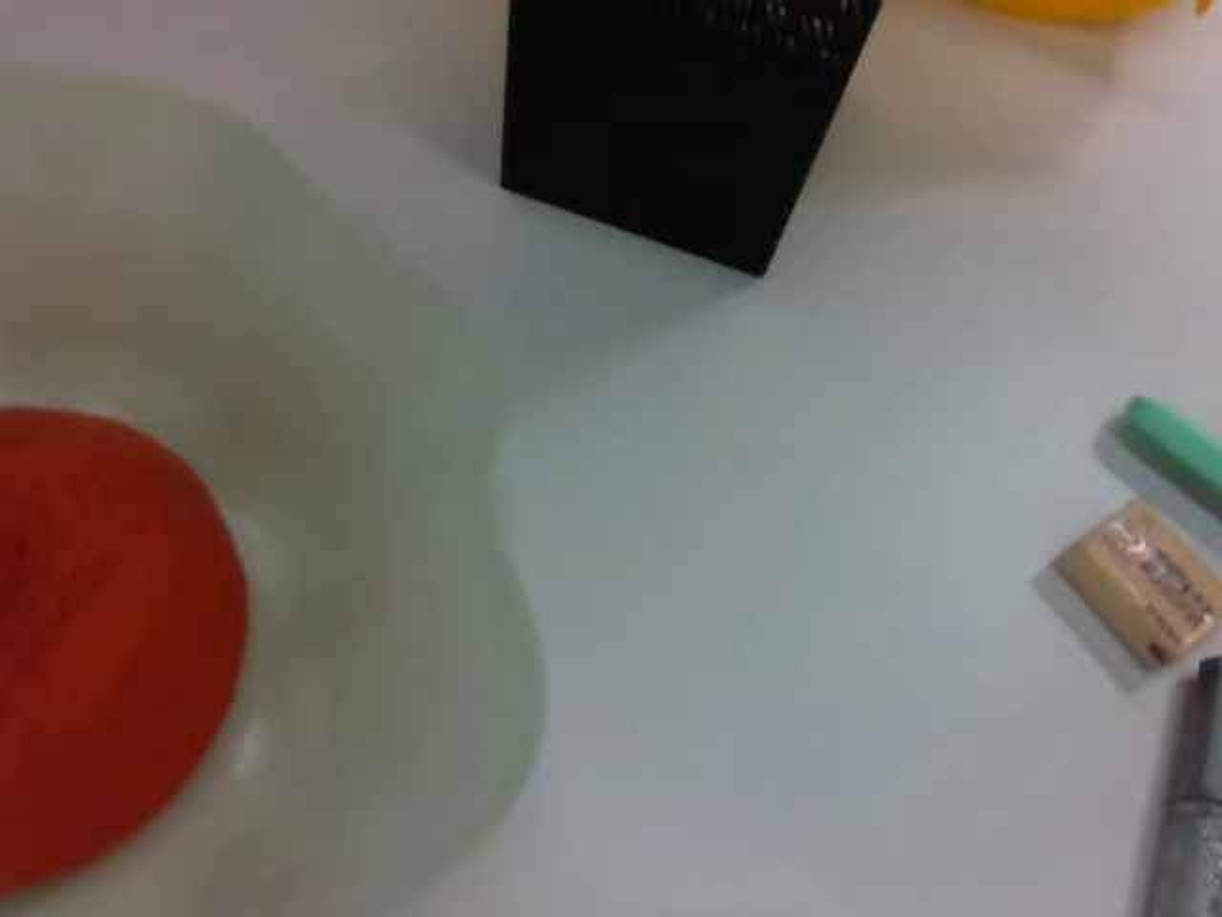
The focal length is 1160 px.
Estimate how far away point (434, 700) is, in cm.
23.3
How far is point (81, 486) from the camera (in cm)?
19.9
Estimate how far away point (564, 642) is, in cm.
25.1
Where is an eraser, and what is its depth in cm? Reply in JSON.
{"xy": [1144, 583], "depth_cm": 25.9}
